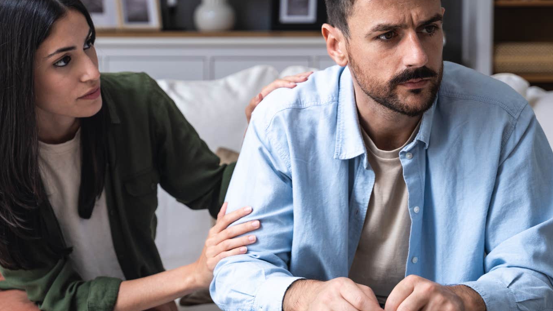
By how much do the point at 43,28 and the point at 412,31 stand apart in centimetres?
66

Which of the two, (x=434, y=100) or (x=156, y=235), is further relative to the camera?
(x=156, y=235)

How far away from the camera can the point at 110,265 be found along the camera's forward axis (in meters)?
1.59

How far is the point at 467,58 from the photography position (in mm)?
4122

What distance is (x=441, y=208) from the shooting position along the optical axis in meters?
1.35

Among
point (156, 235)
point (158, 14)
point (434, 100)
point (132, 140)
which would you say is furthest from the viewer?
point (158, 14)

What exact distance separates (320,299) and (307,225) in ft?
0.80

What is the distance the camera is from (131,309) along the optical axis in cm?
144

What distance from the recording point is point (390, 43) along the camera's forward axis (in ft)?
4.13

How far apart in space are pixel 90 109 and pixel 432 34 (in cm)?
62

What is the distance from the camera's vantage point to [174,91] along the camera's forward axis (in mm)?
2143

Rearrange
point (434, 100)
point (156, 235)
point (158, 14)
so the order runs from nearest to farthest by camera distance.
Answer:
point (434, 100) → point (156, 235) → point (158, 14)

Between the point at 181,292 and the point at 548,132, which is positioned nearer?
the point at 181,292

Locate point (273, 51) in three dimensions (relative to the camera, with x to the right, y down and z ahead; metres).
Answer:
(-0.01, -0.51, 3.85)

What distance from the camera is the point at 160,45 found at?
380 centimetres

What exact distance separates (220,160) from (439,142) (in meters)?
0.57

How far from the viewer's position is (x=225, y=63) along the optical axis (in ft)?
12.6

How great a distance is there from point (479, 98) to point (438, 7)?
0.66 ft

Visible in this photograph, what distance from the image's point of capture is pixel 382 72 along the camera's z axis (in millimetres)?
1268

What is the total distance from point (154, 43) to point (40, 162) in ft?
7.66

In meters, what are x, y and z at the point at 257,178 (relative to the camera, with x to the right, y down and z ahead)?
(-0.03, 0.04, 1.35)

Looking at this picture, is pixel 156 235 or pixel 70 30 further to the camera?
pixel 156 235

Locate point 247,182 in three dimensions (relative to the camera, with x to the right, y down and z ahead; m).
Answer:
(-0.05, 0.05, 1.36)
